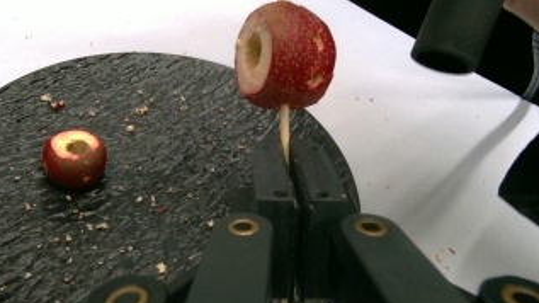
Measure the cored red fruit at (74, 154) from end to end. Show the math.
True size ≈ 2.9 cm
Opposite edges: (74, 130), (74, 188)
Apparent size = 188 - 130 = 58 px
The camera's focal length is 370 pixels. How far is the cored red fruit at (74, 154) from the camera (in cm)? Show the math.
Depth = focal length × true size / apparent size = 370 × 2.9 / 58 = 18.5 cm
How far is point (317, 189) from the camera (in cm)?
8.0
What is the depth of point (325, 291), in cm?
7.9
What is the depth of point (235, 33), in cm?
36.9
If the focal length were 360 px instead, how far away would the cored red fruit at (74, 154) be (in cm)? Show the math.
Depth = focal length × true size / apparent size = 360 × 2.9 / 58 = 18.0 cm
